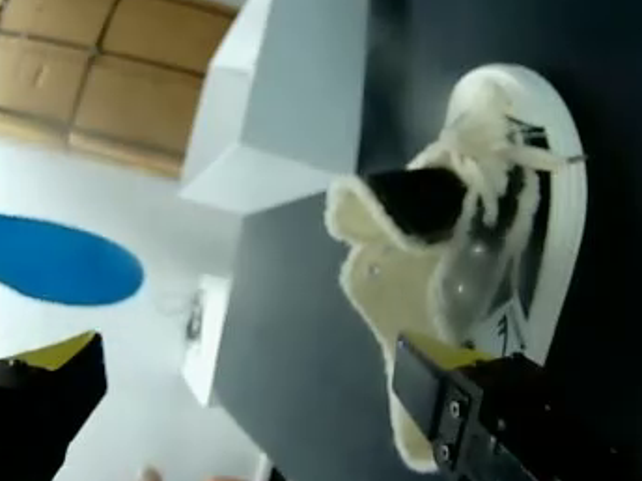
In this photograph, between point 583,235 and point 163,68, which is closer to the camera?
point 583,235

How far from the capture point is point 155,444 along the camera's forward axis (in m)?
1.473

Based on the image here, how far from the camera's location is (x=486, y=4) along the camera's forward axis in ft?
0.942

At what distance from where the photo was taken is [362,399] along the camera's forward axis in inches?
13.58

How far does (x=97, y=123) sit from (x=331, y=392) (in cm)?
131.9

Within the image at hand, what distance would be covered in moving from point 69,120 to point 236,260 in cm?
98.7

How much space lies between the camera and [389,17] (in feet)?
1.414

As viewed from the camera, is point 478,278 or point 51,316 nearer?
point 478,278

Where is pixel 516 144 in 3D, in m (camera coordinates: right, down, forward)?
(0.101, -0.045, 0.181)

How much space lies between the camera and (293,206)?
574 mm

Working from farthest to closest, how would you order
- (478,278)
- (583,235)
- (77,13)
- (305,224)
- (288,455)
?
(77,13)
(305,224)
(288,455)
(583,235)
(478,278)

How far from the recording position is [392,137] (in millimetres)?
394

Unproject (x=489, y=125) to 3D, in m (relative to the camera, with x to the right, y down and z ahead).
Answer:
(0.089, -0.056, 0.186)

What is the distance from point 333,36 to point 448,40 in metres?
0.168

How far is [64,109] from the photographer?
1.183m

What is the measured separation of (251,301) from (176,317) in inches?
40.04

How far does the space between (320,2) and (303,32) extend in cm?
6.2

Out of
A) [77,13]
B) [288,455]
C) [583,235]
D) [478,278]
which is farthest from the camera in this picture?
[77,13]

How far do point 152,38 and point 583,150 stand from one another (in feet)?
5.229

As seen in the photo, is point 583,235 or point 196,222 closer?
point 583,235

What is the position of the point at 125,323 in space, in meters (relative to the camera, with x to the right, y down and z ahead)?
(-0.766, 0.350, 1.429)

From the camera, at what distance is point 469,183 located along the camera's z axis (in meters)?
0.190

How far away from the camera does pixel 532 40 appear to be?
243mm
